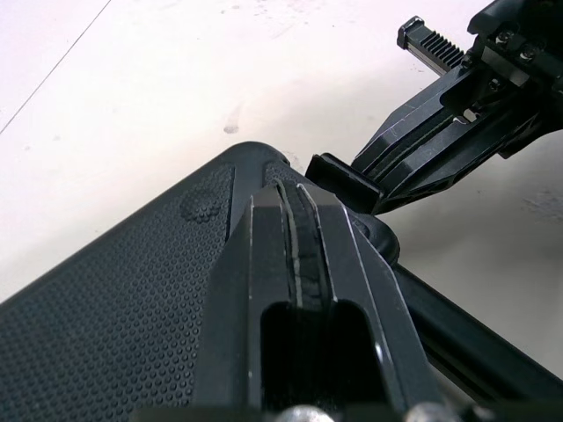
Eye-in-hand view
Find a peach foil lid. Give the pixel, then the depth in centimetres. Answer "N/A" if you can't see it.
N/A
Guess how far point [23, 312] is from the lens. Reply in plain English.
Roughly 9.6 cm.
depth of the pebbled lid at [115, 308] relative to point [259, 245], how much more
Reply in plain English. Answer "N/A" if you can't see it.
3.0 cm.
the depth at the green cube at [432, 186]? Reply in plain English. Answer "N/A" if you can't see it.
N/A
